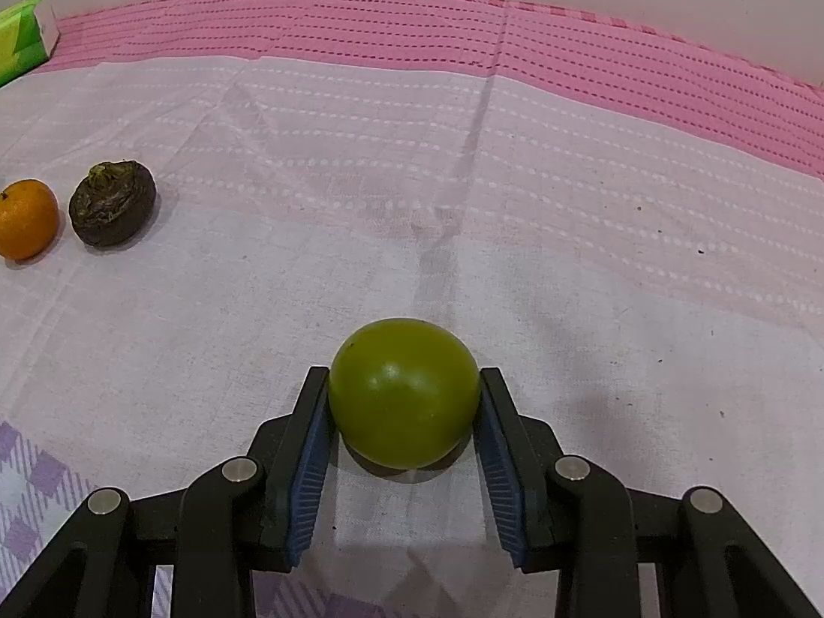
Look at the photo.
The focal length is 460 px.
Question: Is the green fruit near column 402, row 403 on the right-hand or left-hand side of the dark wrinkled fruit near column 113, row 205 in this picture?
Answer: Right

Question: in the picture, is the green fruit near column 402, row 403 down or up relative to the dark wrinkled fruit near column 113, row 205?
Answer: Down

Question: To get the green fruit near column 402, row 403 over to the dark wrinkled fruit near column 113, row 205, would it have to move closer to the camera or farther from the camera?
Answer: Farther

